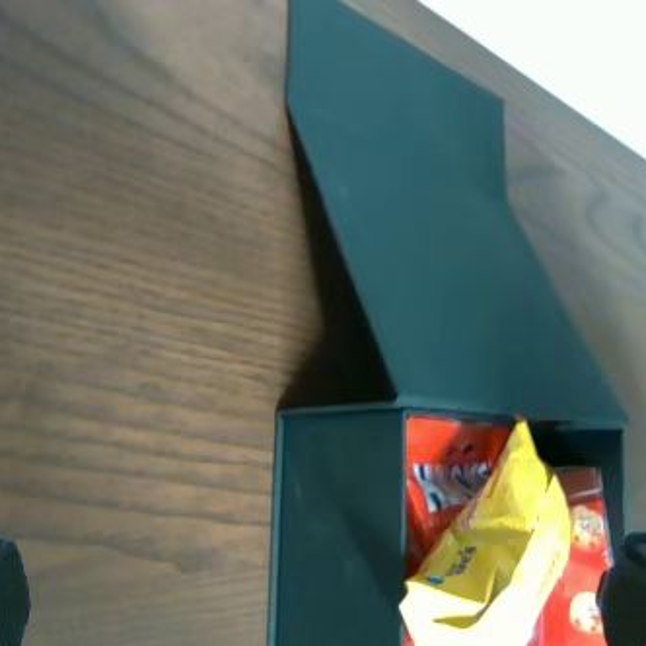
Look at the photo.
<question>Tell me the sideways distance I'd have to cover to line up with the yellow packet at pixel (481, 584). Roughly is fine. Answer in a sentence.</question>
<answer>For the fingers to line up with the yellow packet at pixel (481, 584), the hand should shift 0.07 metres right.</answer>
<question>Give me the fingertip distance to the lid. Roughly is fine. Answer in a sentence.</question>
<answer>The gap between the jaw tips and the lid is about 0.35 metres.</answer>
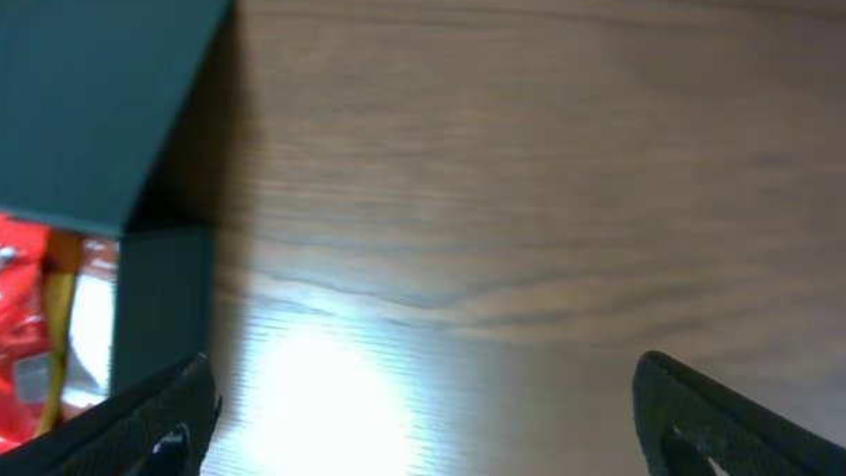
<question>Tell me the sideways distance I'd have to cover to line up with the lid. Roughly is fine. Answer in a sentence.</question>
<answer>For the fingers to line up with the lid, the hand should shift 0.21 metres left.</answer>
